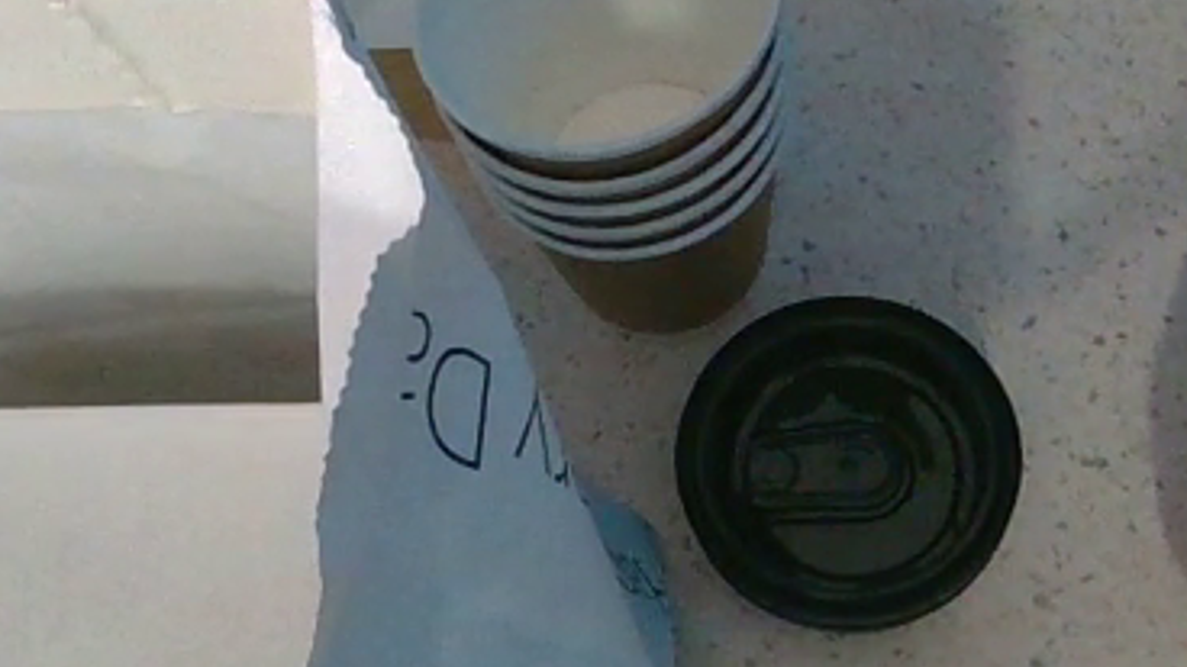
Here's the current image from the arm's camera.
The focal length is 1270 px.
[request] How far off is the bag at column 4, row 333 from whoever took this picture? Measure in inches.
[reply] 13.0 inches
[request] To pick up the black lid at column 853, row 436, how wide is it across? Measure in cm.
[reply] 8.8 centimeters
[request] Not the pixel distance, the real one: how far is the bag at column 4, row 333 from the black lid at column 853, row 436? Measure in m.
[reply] 0.231 meters
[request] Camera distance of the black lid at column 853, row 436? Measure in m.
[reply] 0.353 meters
